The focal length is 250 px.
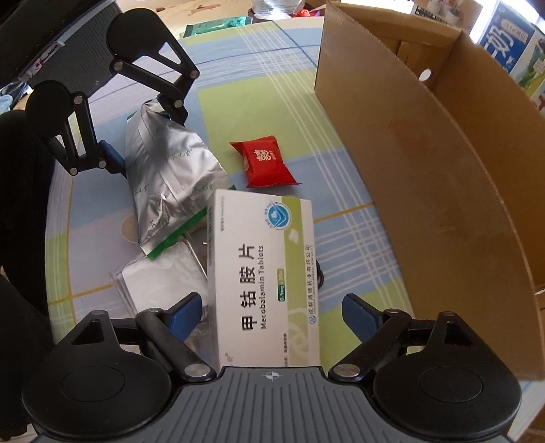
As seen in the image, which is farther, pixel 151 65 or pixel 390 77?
pixel 151 65

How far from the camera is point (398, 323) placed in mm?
80

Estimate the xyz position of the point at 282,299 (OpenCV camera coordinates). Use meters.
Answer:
(0.010, 0.032, 0.137)

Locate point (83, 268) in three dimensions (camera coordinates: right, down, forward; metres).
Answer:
(-0.164, 0.026, 0.193)

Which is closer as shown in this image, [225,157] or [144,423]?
[144,423]

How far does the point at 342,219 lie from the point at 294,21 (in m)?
0.388

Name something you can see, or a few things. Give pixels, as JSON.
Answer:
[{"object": "clear plastic case", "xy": [160, 279]}]

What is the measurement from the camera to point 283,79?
0.268 metres

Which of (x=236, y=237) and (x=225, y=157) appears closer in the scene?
(x=236, y=237)

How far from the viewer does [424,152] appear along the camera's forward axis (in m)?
0.134

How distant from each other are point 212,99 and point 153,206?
0.555 ft

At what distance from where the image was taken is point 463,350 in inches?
2.22

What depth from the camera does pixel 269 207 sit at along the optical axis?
134 mm

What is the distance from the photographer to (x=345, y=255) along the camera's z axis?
198mm

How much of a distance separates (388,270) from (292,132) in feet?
0.511

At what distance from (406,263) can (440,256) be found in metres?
0.041

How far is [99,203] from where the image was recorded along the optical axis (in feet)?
0.703

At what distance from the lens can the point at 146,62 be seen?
0.294 metres
